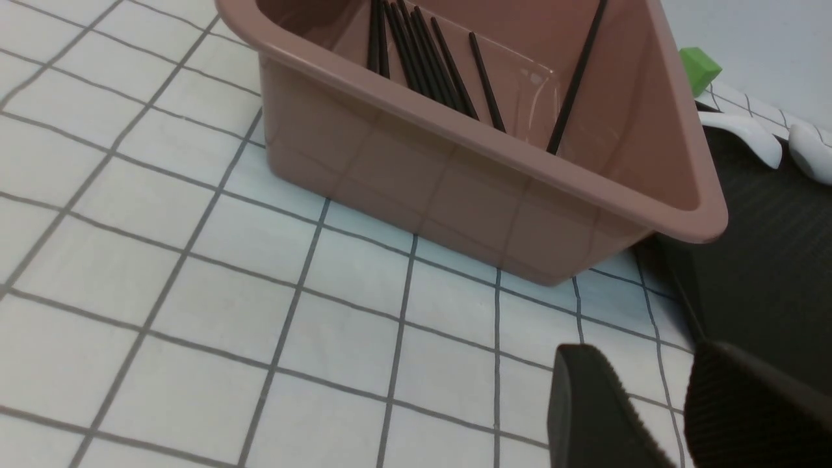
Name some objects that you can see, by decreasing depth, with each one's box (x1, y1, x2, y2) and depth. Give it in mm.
green block: [679, 47, 722, 97], 538 mm
white plastic spoon: [699, 112, 783, 169], 503 mm
black stick: [383, 1, 421, 94], 416 mm
black stick: [547, 0, 607, 154], 416 mm
black stick: [411, 6, 460, 110], 399 mm
black stick: [469, 32, 506, 132], 394 mm
black stick: [391, 0, 435, 99], 392 mm
black tray: [657, 129, 832, 396], 380 mm
black stick: [367, 0, 380, 73], 376 mm
pink plastic bin: [216, 0, 727, 283], 312 mm

